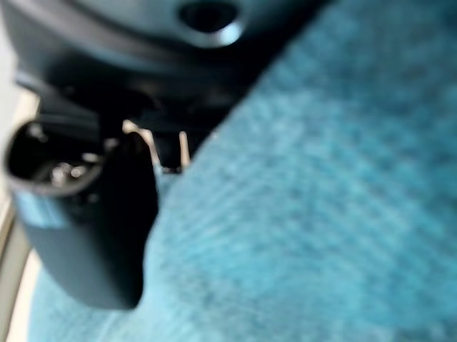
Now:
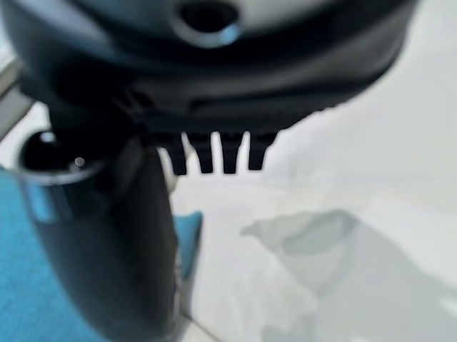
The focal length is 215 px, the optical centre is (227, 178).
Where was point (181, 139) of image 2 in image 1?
on the gripper
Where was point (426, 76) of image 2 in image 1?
out of view
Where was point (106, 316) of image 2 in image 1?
on the gripper
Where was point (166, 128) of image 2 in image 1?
on the gripper
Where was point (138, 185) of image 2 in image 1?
on the gripper
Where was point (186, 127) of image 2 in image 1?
on the gripper
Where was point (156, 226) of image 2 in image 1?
on the gripper
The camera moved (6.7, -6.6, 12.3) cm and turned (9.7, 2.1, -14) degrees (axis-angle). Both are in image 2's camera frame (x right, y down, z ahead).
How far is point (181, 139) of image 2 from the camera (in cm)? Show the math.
In image 1: it moves with the camera, so can't triangulate
Depth ≈ 9.8 cm
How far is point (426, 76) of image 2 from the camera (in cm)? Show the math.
In image 1: out of view, so can't triangulate
Depth ≈ 22.0 cm
